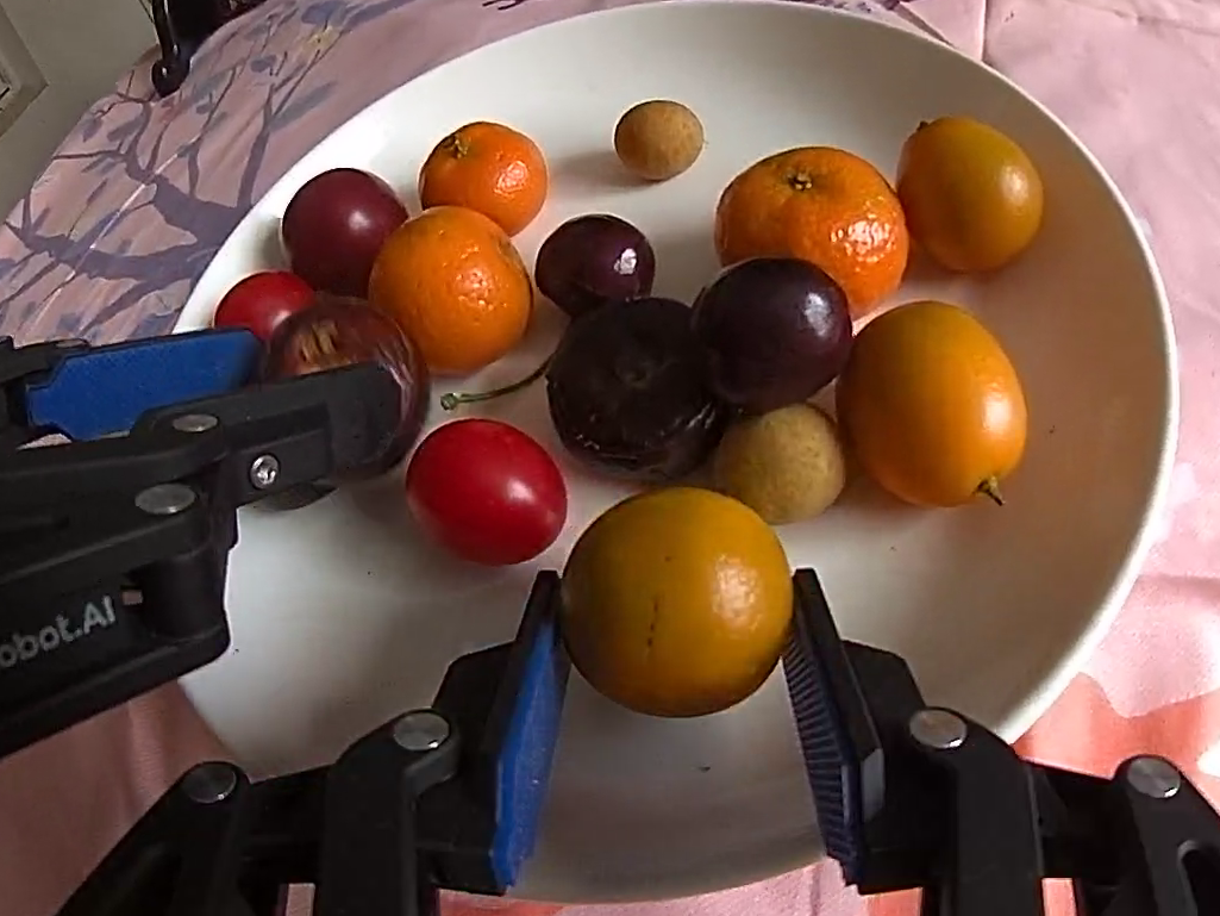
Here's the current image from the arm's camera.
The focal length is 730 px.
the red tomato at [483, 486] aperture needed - 32mm
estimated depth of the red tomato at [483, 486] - 135mm
